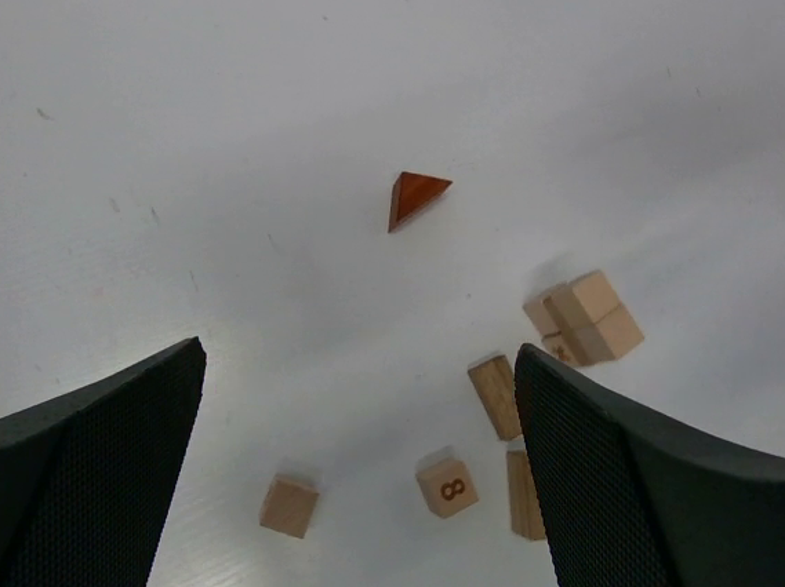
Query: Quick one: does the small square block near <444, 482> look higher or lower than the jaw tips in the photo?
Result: Lower
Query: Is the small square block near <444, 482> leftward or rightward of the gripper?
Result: Right
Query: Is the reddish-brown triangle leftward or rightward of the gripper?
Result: Right
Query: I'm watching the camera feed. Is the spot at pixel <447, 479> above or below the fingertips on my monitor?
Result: Below
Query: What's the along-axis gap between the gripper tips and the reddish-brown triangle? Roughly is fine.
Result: 0.24 m
